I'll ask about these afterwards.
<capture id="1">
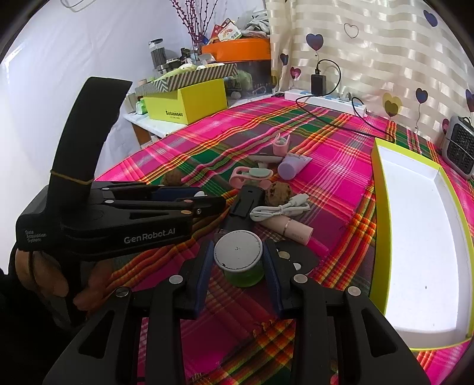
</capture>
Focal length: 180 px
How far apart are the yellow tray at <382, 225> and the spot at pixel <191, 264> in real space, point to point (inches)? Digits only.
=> 6.5
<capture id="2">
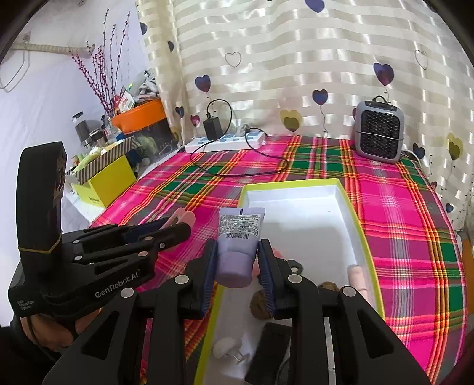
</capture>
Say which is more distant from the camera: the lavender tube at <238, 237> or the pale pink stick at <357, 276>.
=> pale pink stick
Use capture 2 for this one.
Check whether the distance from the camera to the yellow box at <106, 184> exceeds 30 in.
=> no
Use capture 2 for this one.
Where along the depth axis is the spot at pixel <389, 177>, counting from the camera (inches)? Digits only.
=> 10.6
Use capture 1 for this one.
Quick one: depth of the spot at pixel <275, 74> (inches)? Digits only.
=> 19.8
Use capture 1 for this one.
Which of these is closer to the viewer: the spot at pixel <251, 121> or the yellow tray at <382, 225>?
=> yellow tray at <382, 225>
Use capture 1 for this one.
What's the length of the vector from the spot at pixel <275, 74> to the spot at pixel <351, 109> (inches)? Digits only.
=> 11.1
